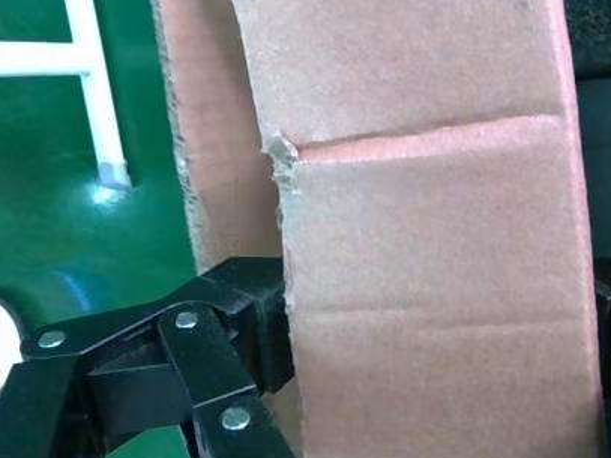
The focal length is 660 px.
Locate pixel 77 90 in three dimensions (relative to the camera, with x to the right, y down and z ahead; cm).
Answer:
(-49.6, -30.6, 151.4)

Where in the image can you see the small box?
[436,233]

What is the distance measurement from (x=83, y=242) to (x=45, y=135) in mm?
265

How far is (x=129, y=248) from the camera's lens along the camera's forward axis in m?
1.601

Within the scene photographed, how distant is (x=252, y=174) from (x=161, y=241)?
4.284ft

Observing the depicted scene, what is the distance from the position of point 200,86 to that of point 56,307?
1681 mm

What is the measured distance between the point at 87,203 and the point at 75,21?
41.8 cm

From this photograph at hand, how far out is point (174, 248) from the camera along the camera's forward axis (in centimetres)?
153.7

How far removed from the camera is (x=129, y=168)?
1.518 m

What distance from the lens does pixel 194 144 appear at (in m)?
0.248

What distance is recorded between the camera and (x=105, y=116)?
1482 mm

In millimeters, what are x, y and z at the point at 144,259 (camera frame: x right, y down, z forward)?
(-366, 69, 1588)

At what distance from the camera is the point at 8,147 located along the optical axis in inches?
66.47

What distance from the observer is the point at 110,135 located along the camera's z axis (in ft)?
4.907

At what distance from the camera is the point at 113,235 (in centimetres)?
161.0
